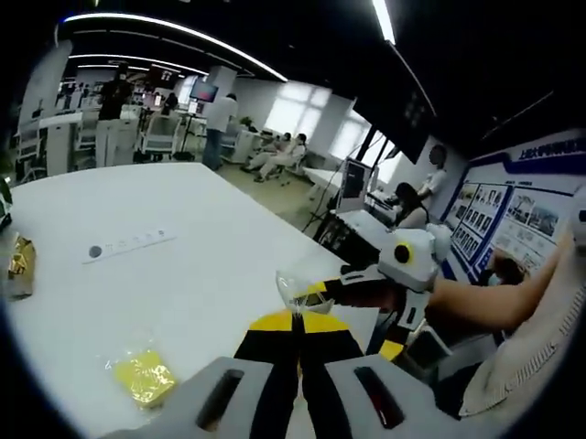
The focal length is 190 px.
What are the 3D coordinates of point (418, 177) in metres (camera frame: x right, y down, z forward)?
(2.852, -0.993, 3.810)

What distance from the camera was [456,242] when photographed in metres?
2.287

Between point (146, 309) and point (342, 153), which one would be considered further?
point (342, 153)

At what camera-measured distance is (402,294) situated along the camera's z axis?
0.656ft

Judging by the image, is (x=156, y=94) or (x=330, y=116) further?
(x=330, y=116)

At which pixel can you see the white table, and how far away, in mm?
(184,265), 400 mm

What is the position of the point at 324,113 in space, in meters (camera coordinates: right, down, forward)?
(0.736, -2.813, 4.543)

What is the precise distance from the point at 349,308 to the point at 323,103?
17.265 feet

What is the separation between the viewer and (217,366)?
4.8cm

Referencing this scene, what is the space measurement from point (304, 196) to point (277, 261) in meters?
3.425

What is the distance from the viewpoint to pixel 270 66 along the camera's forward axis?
3901 millimetres

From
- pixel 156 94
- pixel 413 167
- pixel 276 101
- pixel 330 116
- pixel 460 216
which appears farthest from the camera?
pixel 276 101

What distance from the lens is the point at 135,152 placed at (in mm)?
2007

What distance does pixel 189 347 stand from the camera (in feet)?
0.799

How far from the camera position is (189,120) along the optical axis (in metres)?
2.942

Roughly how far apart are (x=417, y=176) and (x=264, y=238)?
4445 mm

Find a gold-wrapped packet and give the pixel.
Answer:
[20, 266]

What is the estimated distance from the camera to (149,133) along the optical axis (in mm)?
1785

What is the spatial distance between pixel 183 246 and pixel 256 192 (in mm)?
2761
